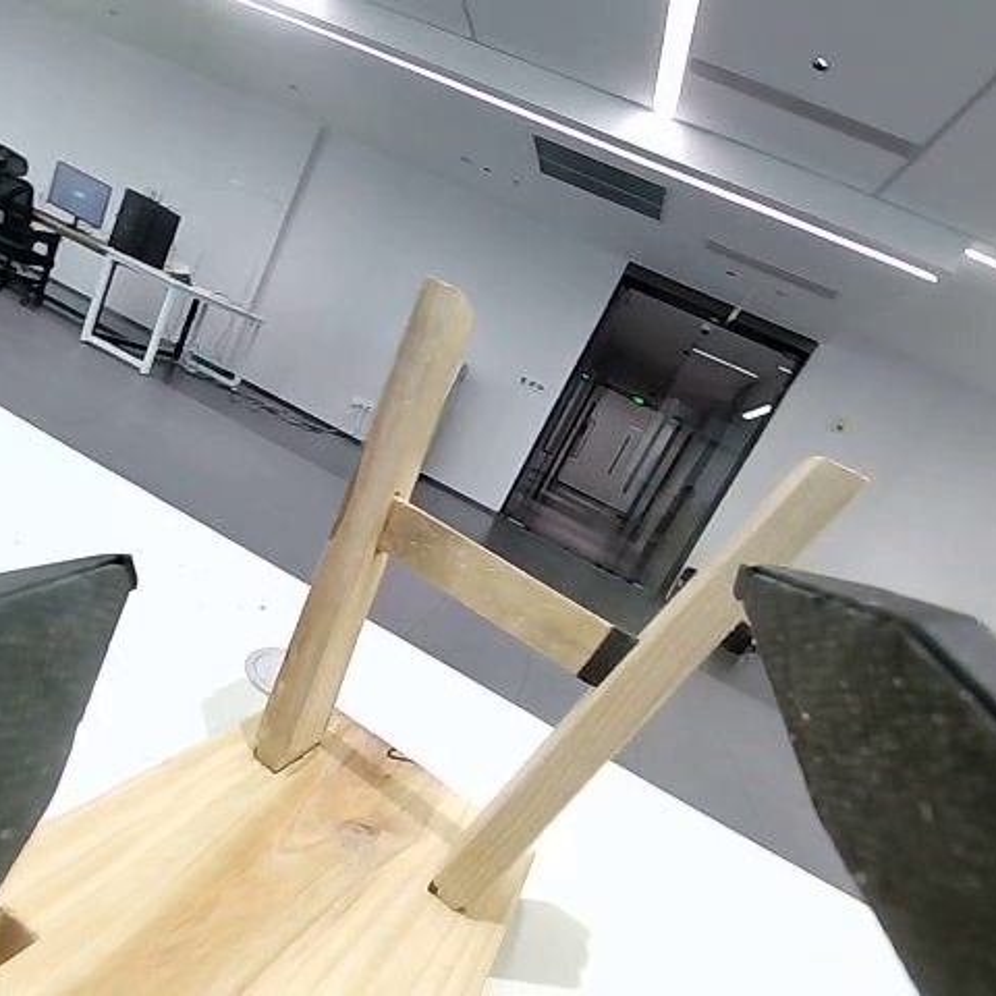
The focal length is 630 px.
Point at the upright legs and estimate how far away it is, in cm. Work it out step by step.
Location: (366, 530)
Edge pixels: (275, 770), (455, 288)
Size in the image = √((455 - 275)² + (770 - 288)²) = 515 px
Actual size ≈ 20.8 cm
Depth = focal length × actual size / size in the image = 630 × 20.8 / 515 = 25.4 cm
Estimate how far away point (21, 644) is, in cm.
7.0
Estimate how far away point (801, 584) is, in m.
0.081
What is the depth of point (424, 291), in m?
0.253
